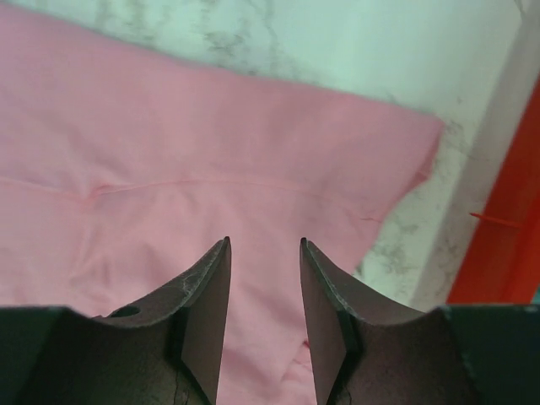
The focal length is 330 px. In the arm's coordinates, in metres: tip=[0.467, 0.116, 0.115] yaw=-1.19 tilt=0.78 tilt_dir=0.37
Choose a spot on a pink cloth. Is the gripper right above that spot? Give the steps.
Pink cloth: pixel (169, 152)
Where the gripper would land: (264, 219)
Gap right in the image ~ -0.071 m
Gap up in the image ~ 0.051 m
Image right, in the arm's axes = (cos(yaw), sin(yaw)) = (cos(-1.19), sin(-1.19)) = (0.372, -0.928)
Image up, in the arm's axes = (-sin(yaw), cos(yaw)) = (0.928, 0.372)
Move = gap right * image right + gap up * image up = -0.071 * (0.372, -0.928) + 0.051 * (0.928, 0.372) = (0.021, 0.085) m
Target = tip + move = (0.467, 0.116) + (0.021, 0.085) = (0.488, 0.201) m
Distance to move = sqrt(0.021**2 + 0.085**2) = 0.088 m
Lined up (within 0.02 m)? 0.088 >= 0.02, so no
